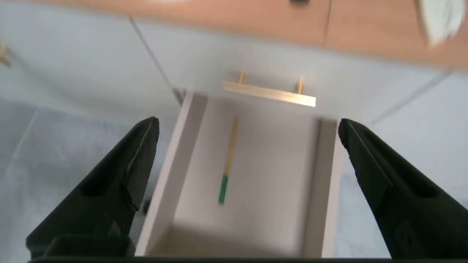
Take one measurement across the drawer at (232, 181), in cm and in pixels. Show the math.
True size ≈ 35.2 cm
Edges: (161, 171), (337, 196)
Size in pixels = √((337 - 161)² + (196 - 171)²) = 178 px
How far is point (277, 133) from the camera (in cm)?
61.5
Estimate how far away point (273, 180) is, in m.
0.600
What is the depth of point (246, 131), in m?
0.621
